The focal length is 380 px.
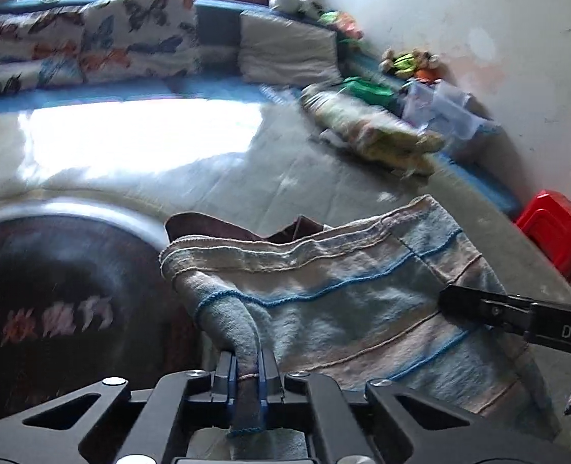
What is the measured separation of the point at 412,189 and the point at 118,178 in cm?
36.5

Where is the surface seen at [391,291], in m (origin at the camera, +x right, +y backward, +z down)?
(0.064, -0.220, 0.035)

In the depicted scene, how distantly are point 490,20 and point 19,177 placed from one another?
2155mm

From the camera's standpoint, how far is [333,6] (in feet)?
8.294

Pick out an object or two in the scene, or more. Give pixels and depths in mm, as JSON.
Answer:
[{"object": "striped towel", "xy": [345, 309], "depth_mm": 200}, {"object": "dark round cooktop", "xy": [15, 315], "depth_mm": 193}]

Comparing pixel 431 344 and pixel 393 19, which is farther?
pixel 393 19

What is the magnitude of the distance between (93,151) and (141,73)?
1432 mm

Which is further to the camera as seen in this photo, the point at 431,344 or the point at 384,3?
the point at 384,3

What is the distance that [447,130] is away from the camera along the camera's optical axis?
65.63 inches

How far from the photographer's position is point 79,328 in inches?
8.01

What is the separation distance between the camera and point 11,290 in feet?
0.673

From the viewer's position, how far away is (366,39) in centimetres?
234.1

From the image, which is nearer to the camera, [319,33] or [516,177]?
[516,177]

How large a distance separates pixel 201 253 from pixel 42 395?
0.122 metres

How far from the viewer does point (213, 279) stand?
0.174 metres

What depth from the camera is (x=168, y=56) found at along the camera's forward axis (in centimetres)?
164.4

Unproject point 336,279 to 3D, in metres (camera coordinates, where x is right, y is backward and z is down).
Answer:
(0.029, -0.210, 0.027)

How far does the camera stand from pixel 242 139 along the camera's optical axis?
46.1 centimetres
